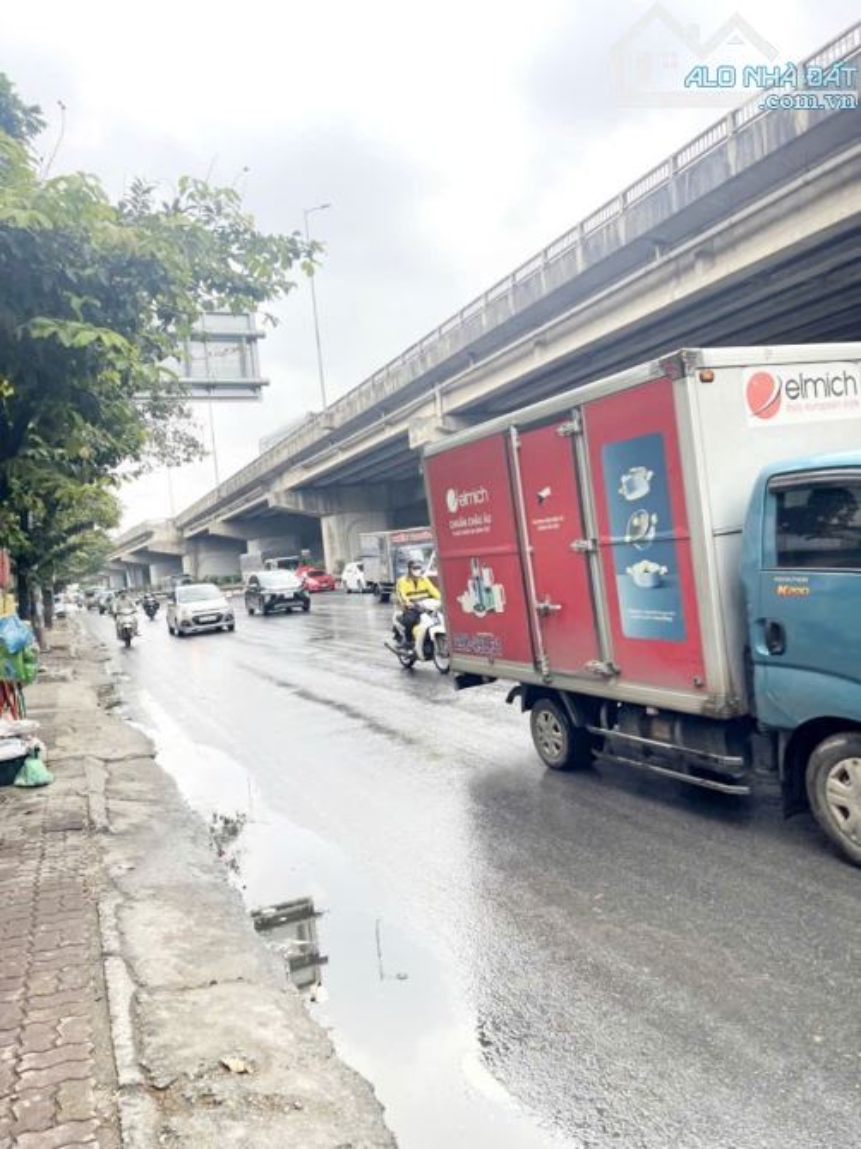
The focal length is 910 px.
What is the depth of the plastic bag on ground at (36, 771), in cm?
806.2
